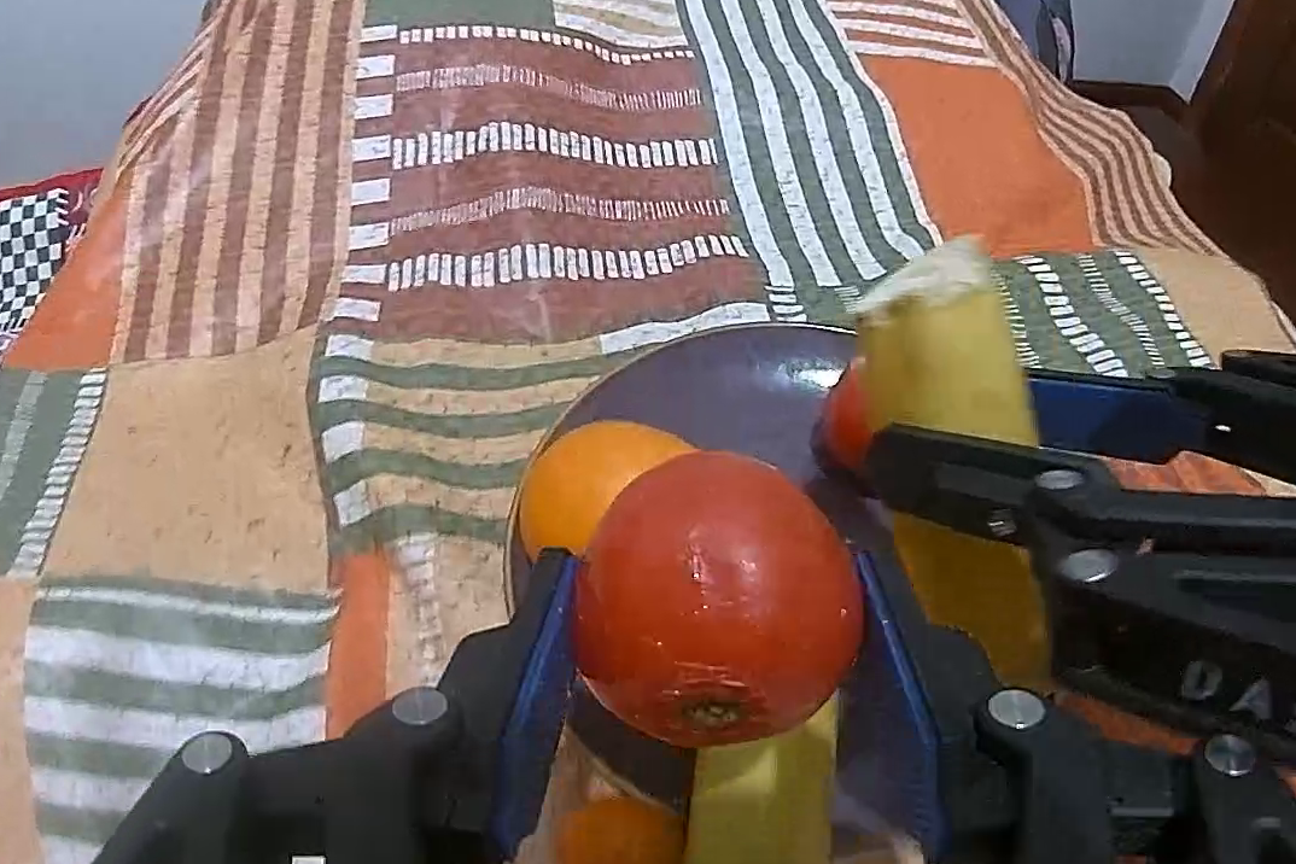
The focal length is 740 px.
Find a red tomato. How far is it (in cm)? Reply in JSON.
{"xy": [717, 609], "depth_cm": 9.4}
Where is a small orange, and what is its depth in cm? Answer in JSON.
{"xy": [570, 484], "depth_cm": 19.1}
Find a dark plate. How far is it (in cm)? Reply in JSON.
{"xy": [751, 386], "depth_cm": 28.1}
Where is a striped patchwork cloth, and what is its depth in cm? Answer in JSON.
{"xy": [442, 168], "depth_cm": 33.4}
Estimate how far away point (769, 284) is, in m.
0.337
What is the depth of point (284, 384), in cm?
26.7
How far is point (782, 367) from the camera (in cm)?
28.6
